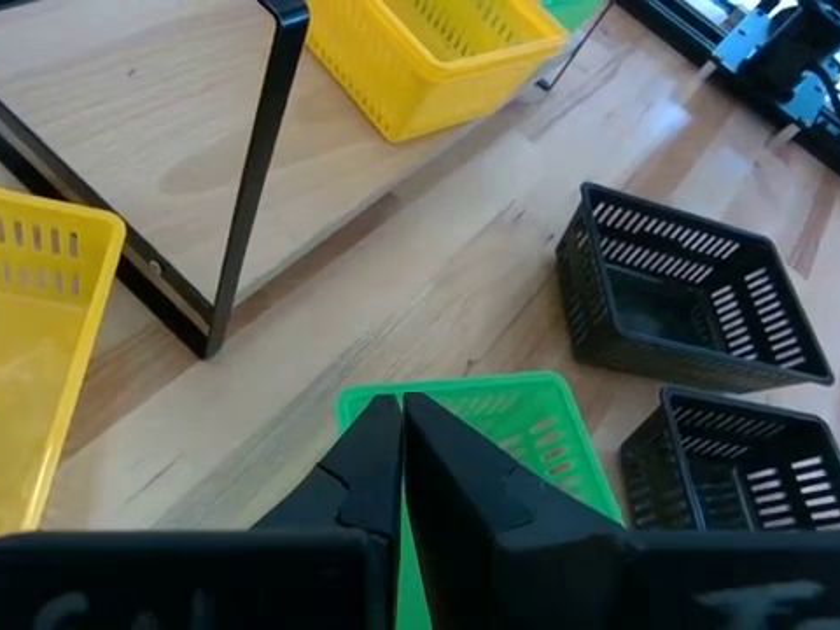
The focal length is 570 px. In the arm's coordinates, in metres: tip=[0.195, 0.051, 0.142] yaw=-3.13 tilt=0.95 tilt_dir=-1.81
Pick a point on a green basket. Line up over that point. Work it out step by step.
Green basket: pixel (499, 420)
Where the gripper would land: (248, 554)
Offset right in the image ≈ 0.114 m
Offset up in the image ≈ 0.064 m
Image right, in the arm's axes = (cos(yaw), sin(yaw)) = (cos(-3.13), sin(-3.13)) = (-1.000, -0.012)
Image up, in the arm's axes = (-sin(yaw), cos(yaw)) = (0.012, -1.000)
Move = offset right × image right + offset up × image up = 0.114 × (-1.000, -0.012) + 0.064 × (0.012, -1.000) = (-0.113, -0.065) m
Goal = tip + move = (0.195, 0.051) + (-0.113, -0.065) = (0.082, -0.014) m
Length of the move = √((-0.113)² + (-0.065)²) = 0.130 m
Lined up to begin with (within 0.02 m)? 0.130 ≥ 0.02, so no
